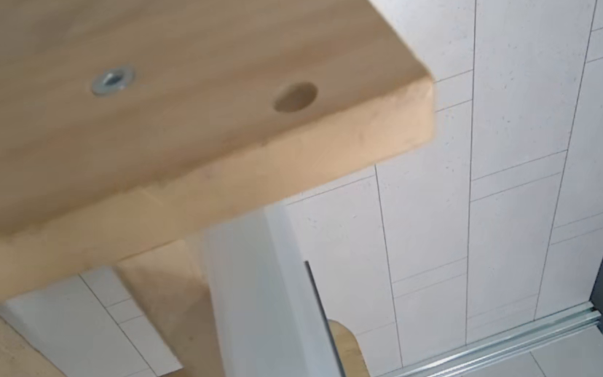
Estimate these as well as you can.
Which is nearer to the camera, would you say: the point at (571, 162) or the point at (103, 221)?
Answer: The point at (103, 221).
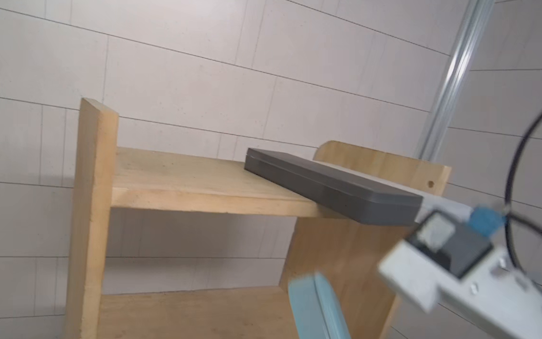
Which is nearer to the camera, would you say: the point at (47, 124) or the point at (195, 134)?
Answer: The point at (47, 124).
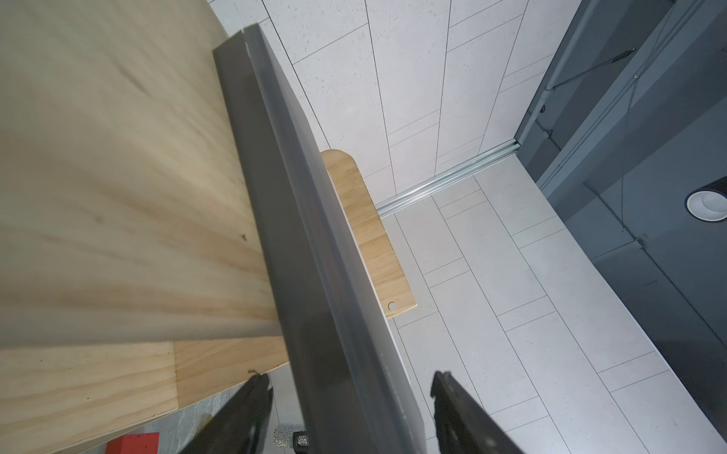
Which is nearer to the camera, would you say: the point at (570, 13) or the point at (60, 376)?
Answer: The point at (60, 376).
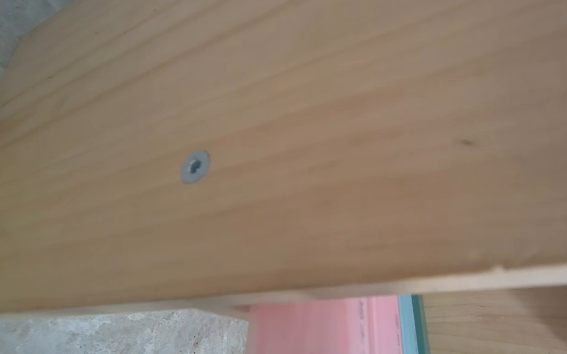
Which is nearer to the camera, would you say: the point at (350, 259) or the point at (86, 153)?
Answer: The point at (350, 259).
